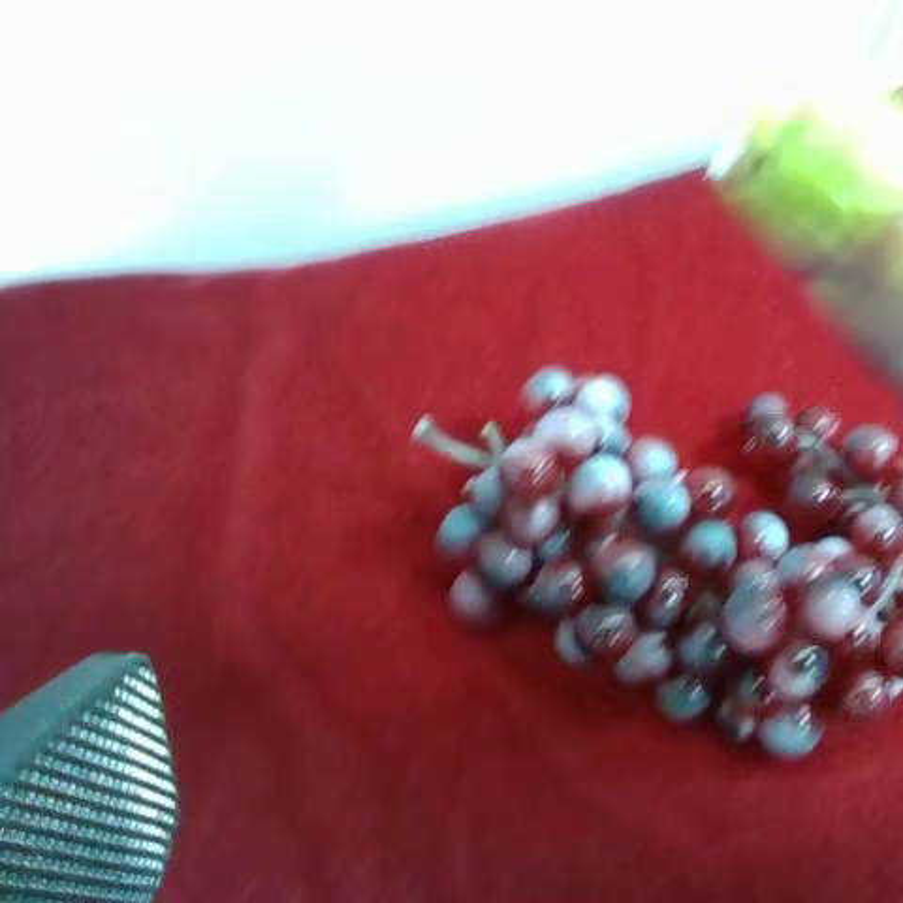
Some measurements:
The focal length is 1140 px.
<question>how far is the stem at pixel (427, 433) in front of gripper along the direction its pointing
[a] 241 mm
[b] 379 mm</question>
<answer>[a]</answer>
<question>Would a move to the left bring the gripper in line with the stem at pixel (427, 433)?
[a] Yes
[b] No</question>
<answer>[a]</answer>
